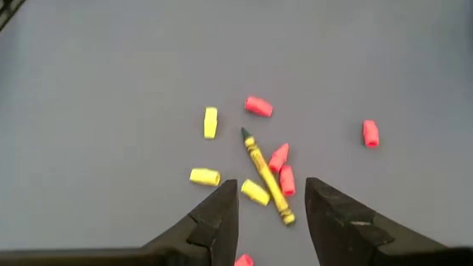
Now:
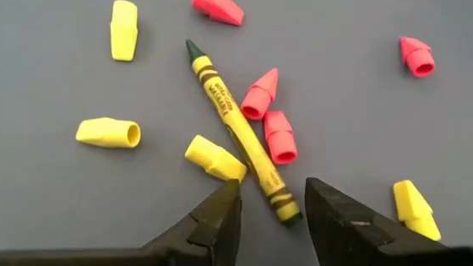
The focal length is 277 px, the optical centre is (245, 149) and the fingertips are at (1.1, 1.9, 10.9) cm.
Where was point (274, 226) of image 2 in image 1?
[282, 227]
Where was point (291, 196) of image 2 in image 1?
[291, 211]
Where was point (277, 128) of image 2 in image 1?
[286, 177]
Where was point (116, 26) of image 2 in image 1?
[206, 121]
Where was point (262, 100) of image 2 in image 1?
[279, 162]
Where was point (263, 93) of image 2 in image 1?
[280, 158]
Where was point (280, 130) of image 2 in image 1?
[287, 178]
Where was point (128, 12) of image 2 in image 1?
[213, 114]
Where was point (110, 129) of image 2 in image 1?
[207, 175]
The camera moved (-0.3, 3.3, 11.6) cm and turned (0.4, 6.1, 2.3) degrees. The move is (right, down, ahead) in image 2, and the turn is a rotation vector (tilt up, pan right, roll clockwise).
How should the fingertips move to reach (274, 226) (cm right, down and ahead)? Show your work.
In image 1: (282, 227)
Lens distortion: small
Corrected for the turn = (282, 227) rotated by (-0.4, -6.1, -2.3) degrees = (255, 227)
Disparity in x = 255 - 274 = -19 px
Pixels from centre = 255 - 245 = 10 px
Depth = (focal length * move right - pixels from centre * move ahead) / disparity = (277 * (-0.3) - 10 * 11.6) / (-19) = (-83.1 - 116) / (-19) = -199.1 / (-19) = 10.5 cm
Right of the camera = (x - centre x) * depth / focal length = (274 - 245) * 10.5 / 277 = 1.1 cm
Down from the camera = (y - centre y) * depth / focal length = (226 - 149) * 10.5 / 277 = 2.9 cm
Offset = (right, down, depth) - fingertips = (1.1, 2.9, 10.5) - (1.1, 1.9, 10.9) = (0.0, 1.0, -0.4) cm
Between the fingers? yes
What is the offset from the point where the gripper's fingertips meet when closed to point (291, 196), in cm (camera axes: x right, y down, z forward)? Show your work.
In image 1: (291, 211)
Lens distortion: small
Corrected for the turn = (291, 211) rotated by (-0.4, -6.1, -2.3) degrees = (264, 211)
Disparity in x = 264 - 291 = -27 px
Pixels from centre = 264 - 245 = 19 px
Depth = (focal length * move right - pixels from centre * move ahead) / disparity = (277 * (-0.3) - 19 * 11.6) / (-27) = (-83.1 - 220.4) / (-27) = -303.5 / (-27) = 11.2 cm
Right of the camera = (x - centre x) * depth / focal length = (291 - 245) * 11.2 / 277 = 1.9 cm
Down from the camera = (y - centre y) * depth / focal length = (196 - 149) * 11.2 / 277 = 1.9 cm
Offset = (right, down, depth) - fingertips = (1.9, 1.9, 11.2) - (1.1, 1.9, 10.9) = (0.8, 0.0, 0.3) cm
Between the fingers? yes
